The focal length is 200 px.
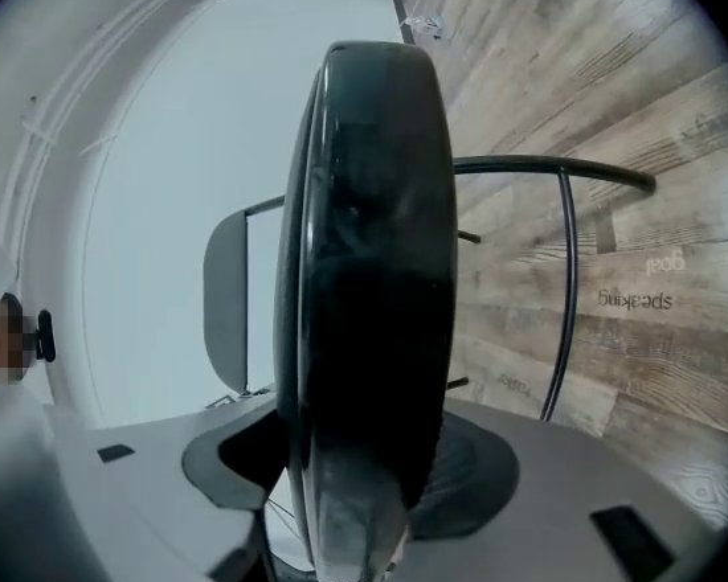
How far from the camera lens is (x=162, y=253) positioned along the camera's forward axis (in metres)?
0.671

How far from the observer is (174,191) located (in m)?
0.648

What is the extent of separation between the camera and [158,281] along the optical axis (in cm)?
67.1

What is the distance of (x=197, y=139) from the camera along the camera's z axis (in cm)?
65.4

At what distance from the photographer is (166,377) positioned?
70.5cm

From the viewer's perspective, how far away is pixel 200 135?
0.655 metres
